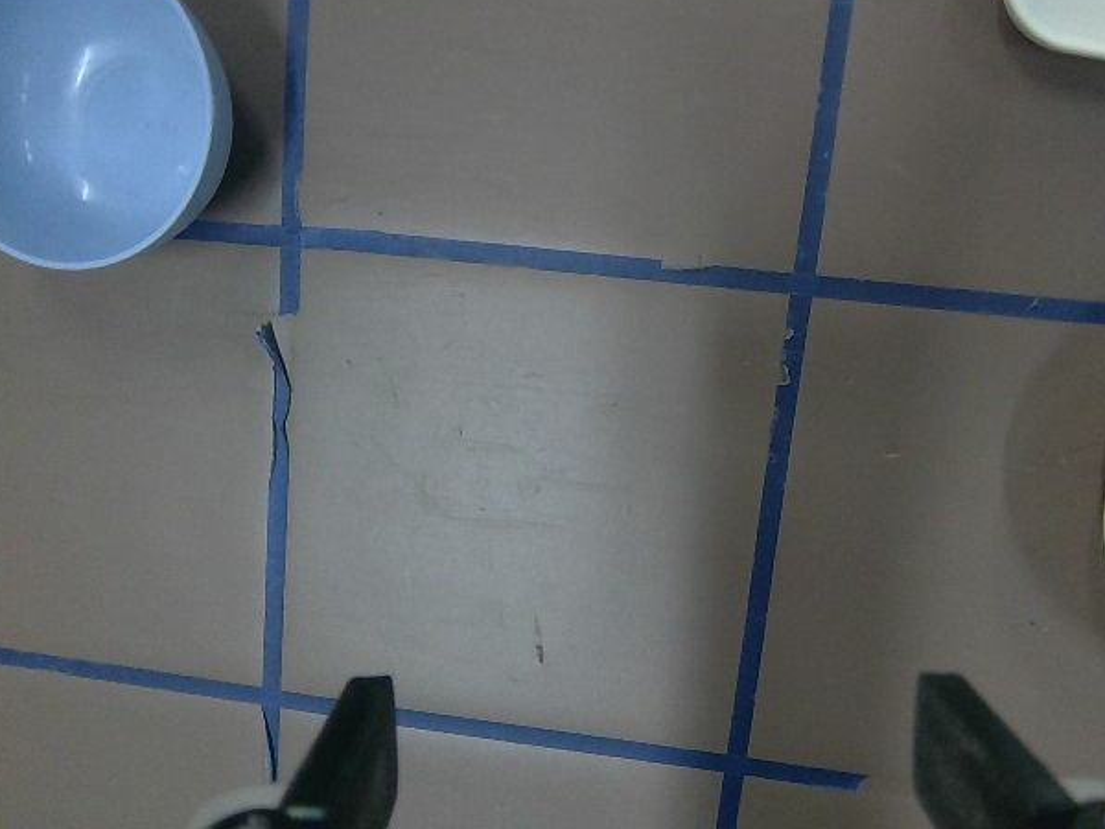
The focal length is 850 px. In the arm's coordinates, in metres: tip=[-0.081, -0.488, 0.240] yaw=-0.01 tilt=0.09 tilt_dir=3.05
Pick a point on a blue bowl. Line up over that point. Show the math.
Blue bowl: at (81, 109)
Spot straight below the gripper: (659, 455)
Error right in the picture ≈ -0.268 m
Error up in the picture ≈ 0.169 m
Picture right, in the arm's axes = (cos(yaw), sin(yaw)) = (cos(-0.01), sin(-0.01)) = (1.000, -0.010)
Picture up, in the arm's axes = (-sin(yaw), cos(yaw)) = (0.010, 1.000)
Move = error right * picture right + error up * picture up = -0.268 * (1.000, -0.010) + 0.169 * (0.010, 1.000) = (-0.266, 0.172) m
New position = tip + move = (-0.081, -0.488) + (-0.266, 0.172) = (-0.347, -0.316) m
Length of the move = sqrt((-0.266)^2 + 0.172^2) = 0.317 m
Lined up already (within 0.02 m)? 0.317 >= 0.02, so no
